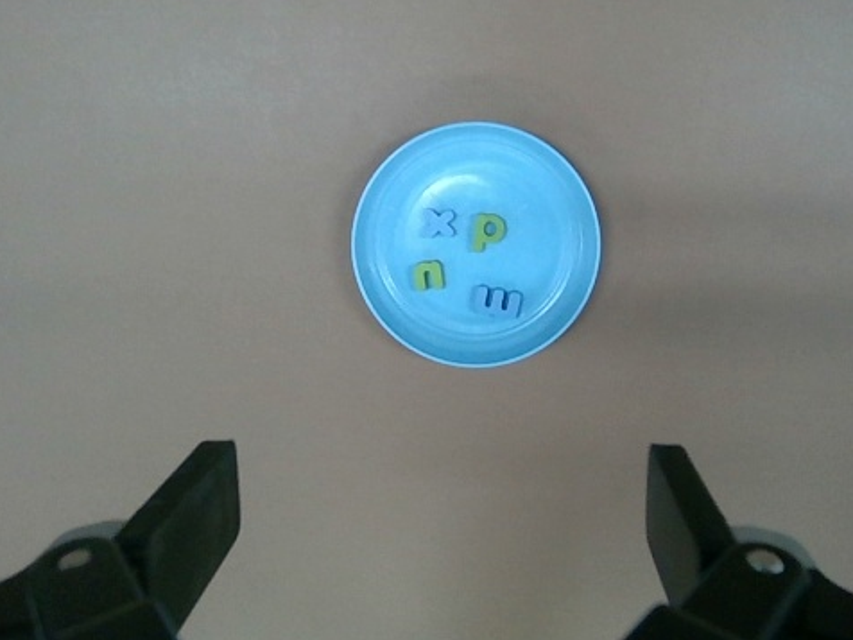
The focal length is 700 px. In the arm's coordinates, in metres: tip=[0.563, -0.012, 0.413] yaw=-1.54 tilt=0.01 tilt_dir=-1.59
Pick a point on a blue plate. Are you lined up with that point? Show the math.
Blue plate: at (475, 246)
Where the gripper would land: (467, 251)
Offset right in the picture ≈ 0.007 m
Offset up in the picture ≈ 0.004 m
Picture right, in the arm's axes = (cos(yaw), sin(yaw)) = (cos(-1.54), sin(-1.54)) = (0.031, -1.000)
Picture up, in the arm's axes = (-sin(yaw), cos(yaw)) = (1.000, 0.031)
Move = offset right × picture right + offset up × picture up = 0.007 × (0.031, -1.000) + 0.004 × (1.000, 0.031) = (0.004, -0.007) m
New position = tip + move = (0.563, -0.012) + (0.004, -0.007) = (0.567, -0.019) m
Length of the move = √(0.004² + (-0.007)²) = 0.008 m
Lined up (within 0.02 m)? 0.008 < 0.02, so yes
